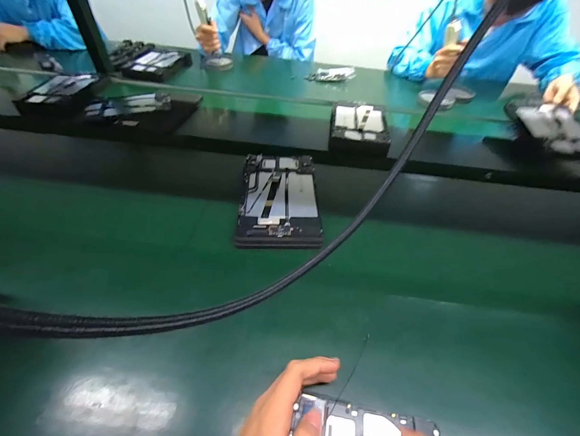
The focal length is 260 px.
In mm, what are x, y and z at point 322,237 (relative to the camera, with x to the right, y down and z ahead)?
(57, 35, 461)

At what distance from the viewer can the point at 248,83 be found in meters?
1.142

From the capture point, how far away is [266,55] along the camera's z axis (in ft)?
3.905

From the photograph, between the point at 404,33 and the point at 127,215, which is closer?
the point at 127,215

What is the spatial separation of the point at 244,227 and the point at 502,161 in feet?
2.718

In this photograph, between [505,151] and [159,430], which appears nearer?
[159,430]

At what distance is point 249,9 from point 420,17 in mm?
679

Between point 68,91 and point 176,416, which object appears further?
point 68,91

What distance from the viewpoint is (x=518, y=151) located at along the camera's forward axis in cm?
75.1

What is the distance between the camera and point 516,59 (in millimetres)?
1017

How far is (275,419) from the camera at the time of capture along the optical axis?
0.235 meters

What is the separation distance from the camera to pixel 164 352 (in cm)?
33.0

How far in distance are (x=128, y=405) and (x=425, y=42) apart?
4.492ft

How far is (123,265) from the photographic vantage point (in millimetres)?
528

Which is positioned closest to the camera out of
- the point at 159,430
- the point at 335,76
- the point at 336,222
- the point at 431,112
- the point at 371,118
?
the point at 431,112

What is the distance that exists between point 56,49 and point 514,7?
1596mm

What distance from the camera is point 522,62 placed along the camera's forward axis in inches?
39.95

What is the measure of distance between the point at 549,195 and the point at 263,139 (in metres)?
1.357

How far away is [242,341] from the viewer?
0.356 metres

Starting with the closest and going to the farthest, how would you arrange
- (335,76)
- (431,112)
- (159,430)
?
1. (431,112)
2. (159,430)
3. (335,76)

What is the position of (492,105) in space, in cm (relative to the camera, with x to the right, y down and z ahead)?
(85.4, -47.3, 111.7)

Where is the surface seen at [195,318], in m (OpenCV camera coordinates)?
(-0.034, 0.036, 0.094)

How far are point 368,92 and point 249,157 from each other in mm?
846
